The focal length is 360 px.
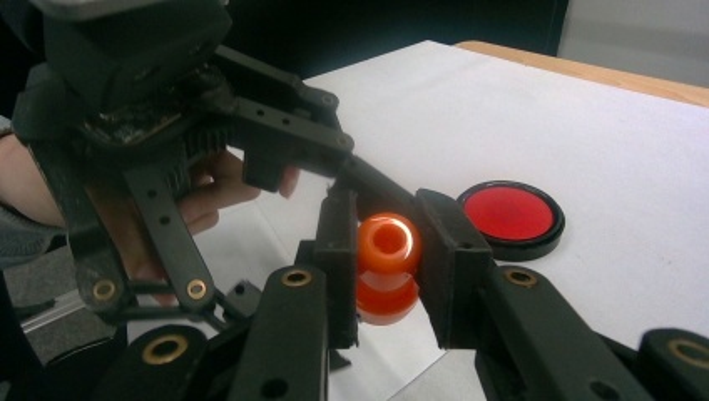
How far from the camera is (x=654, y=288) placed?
0.642 ft

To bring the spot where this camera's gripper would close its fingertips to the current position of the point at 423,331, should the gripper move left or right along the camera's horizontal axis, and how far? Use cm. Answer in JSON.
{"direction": "right", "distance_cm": 2.9}

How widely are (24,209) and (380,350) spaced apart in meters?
0.172

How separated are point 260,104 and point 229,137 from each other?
0.017 meters

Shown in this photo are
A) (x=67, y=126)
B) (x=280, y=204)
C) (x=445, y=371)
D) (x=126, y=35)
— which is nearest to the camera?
(x=126, y=35)

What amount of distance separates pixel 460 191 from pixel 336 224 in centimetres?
22.5

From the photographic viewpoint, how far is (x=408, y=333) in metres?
0.195

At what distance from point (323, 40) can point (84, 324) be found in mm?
1031

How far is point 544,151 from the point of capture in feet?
1.027

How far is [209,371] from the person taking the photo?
0.188 feet

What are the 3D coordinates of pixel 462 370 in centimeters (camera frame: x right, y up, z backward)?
(5.3, -8.3, -17.6)

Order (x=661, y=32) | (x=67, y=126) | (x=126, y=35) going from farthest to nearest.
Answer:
(x=661, y=32) > (x=67, y=126) > (x=126, y=35)

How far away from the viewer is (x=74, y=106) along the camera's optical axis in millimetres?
108

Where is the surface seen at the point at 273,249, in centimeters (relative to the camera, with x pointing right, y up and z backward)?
(-5.8, -3.6, -26.0)

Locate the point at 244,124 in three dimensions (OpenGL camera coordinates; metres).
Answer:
(-0.040, 0.028, -0.133)

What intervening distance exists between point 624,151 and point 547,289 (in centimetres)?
30.5

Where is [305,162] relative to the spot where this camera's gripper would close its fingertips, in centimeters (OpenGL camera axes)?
(-2.8, 2.1, -3.0)

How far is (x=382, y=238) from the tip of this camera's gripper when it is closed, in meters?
0.023

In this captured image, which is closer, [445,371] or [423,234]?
[423,234]

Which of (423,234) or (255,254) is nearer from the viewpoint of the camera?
(423,234)

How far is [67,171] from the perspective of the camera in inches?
4.20

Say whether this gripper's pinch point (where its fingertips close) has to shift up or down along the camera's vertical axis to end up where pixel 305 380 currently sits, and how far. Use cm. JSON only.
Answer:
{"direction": "down", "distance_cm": 1.6}

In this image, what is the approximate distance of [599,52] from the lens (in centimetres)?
145.1

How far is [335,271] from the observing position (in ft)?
0.234

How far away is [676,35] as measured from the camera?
49.88 inches

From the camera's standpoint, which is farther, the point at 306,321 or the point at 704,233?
the point at 704,233

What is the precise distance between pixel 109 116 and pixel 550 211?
0.241 metres
